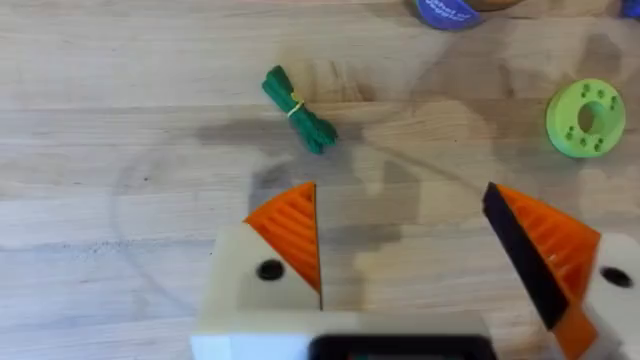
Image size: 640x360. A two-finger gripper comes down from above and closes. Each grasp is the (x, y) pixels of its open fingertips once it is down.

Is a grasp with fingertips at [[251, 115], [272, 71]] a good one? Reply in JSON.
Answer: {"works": false, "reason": "finger_hits_object"}

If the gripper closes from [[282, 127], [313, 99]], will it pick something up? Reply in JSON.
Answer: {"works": true}

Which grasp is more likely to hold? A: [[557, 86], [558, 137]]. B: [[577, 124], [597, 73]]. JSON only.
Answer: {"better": "B", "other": "finger_hits_object"}

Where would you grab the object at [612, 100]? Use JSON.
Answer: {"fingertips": [[535, 105], [579, 119]]}

